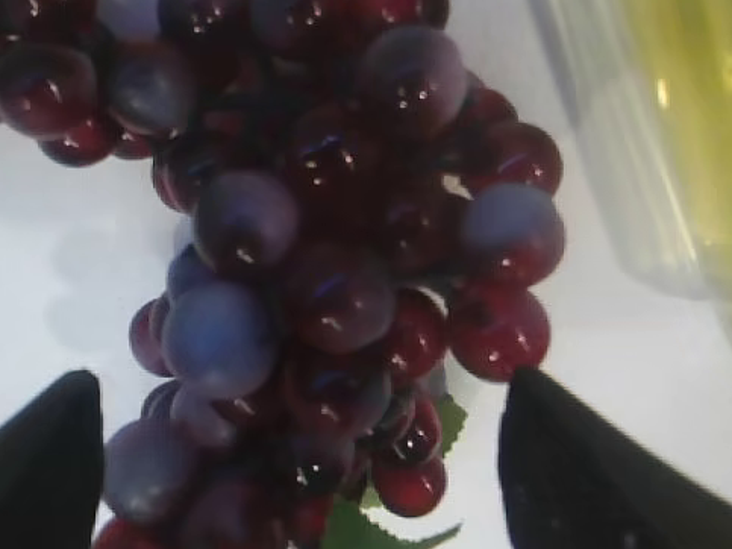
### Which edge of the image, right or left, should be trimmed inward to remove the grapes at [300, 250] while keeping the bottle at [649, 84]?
left

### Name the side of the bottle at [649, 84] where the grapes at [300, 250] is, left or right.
left

